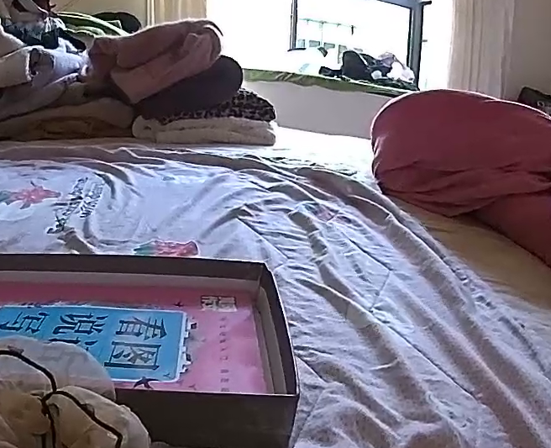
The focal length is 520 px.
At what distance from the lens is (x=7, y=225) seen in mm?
600

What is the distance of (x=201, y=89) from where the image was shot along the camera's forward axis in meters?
1.357

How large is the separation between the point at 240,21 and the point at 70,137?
2468mm

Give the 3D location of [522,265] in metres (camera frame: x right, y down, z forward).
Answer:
(0.388, 0.037, 0.743)

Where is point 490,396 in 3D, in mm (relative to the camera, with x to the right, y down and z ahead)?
(170, 116, 357)

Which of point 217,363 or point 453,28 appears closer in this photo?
point 217,363

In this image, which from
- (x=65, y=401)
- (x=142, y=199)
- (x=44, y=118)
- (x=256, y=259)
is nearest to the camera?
(x=65, y=401)

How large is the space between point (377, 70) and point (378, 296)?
300.3cm

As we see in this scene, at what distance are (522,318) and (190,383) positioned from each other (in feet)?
1.330

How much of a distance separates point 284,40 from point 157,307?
342.0 cm

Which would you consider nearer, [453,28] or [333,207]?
[333,207]

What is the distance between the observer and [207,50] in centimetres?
134.3

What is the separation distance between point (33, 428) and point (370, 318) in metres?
0.305

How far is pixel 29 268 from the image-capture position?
45.8 cm

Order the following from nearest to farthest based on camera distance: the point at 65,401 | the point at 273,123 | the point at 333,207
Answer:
the point at 65,401 → the point at 333,207 → the point at 273,123

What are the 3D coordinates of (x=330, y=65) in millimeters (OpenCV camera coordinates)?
(392, -1036, 3256)

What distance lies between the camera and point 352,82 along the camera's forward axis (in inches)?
119.23

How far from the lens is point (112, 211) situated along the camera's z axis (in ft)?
2.222

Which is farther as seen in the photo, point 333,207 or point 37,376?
point 333,207

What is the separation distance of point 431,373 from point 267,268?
0.578ft

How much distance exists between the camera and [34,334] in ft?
1.183

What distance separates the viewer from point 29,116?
4.377ft

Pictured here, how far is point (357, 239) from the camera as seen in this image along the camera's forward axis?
686mm
